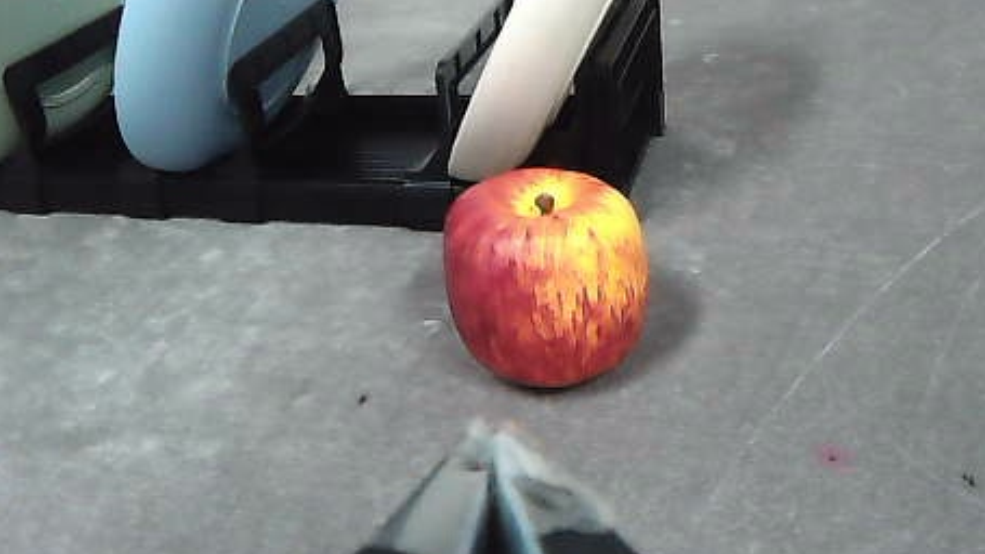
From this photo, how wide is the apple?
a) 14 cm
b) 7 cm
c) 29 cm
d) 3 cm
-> b) 7 cm
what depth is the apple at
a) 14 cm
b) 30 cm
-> b) 30 cm
